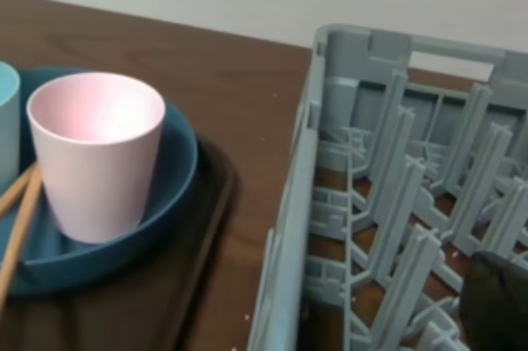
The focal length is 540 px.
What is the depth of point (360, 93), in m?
0.409
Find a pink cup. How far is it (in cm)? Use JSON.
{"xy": [96, 110], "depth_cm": 32.7}
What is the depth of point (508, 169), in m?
0.391
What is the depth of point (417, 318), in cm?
27.0
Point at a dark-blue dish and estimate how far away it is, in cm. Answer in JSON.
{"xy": [63, 264], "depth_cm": 26.6}
